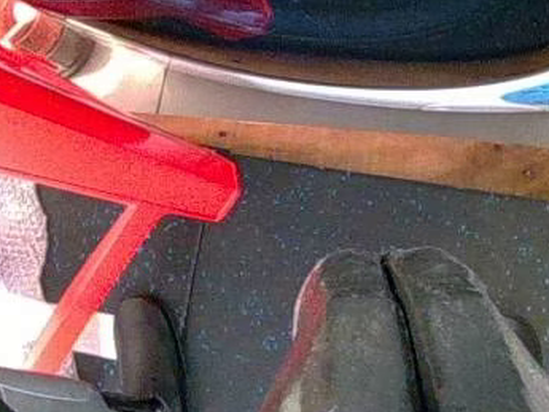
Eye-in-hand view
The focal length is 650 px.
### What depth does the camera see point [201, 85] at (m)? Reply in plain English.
From where the picture was taken, point [201, 85] is about 0.836 m away.

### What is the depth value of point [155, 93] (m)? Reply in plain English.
Point [155, 93] appears at a camera distance of 0.905 m.

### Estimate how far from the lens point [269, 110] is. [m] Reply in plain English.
The image puts point [269, 110] at a depth of 0.796 m.

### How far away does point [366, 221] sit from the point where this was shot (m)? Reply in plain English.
Point [366, 221] sits 0.638 m from the camera.

